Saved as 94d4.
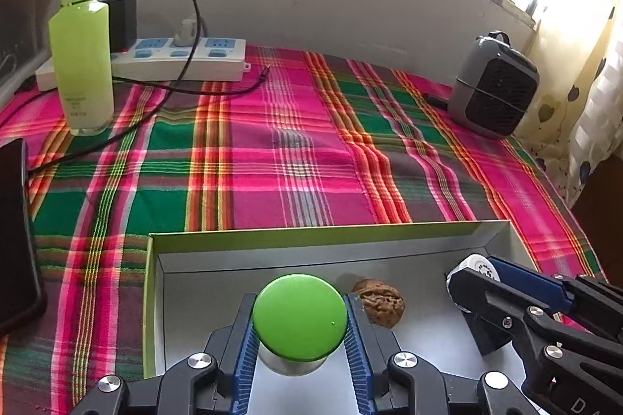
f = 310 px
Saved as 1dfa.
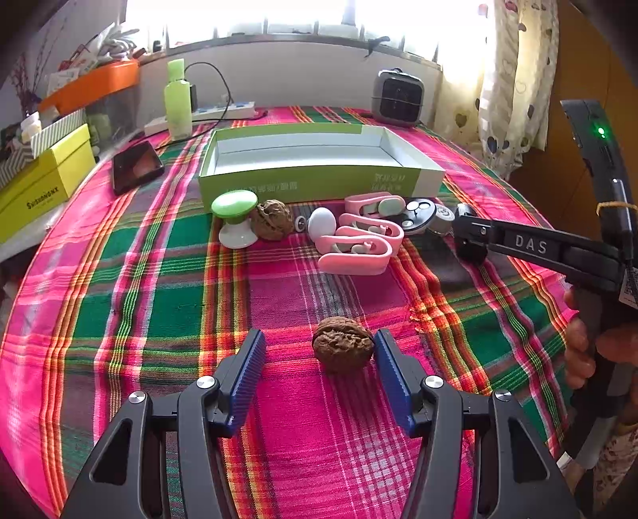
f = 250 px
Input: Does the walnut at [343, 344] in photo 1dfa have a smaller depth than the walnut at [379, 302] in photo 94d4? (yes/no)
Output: Yes.
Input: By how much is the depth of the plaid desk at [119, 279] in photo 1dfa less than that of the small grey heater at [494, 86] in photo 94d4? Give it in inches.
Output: 6.2
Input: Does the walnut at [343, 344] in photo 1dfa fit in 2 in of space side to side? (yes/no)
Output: Yes.
